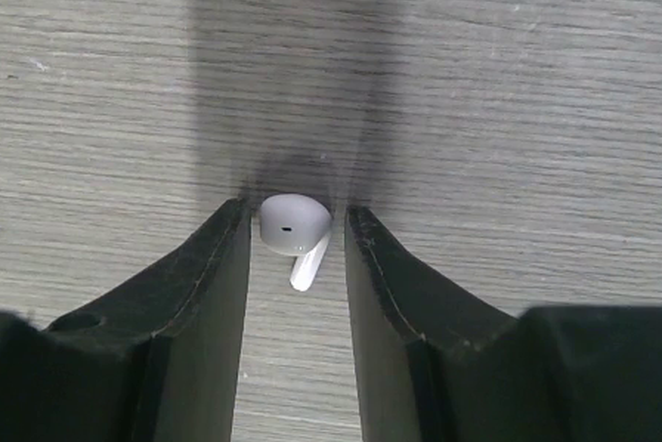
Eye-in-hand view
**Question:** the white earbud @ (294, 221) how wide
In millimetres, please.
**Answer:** Approximately 16 mm.

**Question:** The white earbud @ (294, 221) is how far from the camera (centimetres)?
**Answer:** Maybe 14.5 cm.

